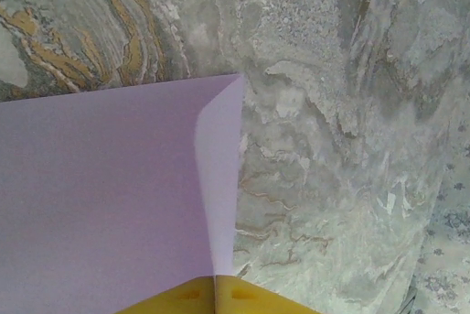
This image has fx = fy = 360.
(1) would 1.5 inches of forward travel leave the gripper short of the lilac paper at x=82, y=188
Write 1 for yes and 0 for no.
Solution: 0
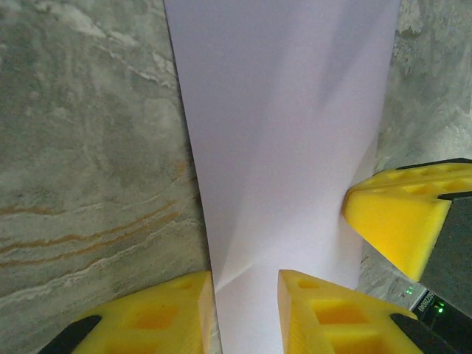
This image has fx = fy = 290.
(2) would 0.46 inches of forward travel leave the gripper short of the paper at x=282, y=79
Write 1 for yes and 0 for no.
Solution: 1
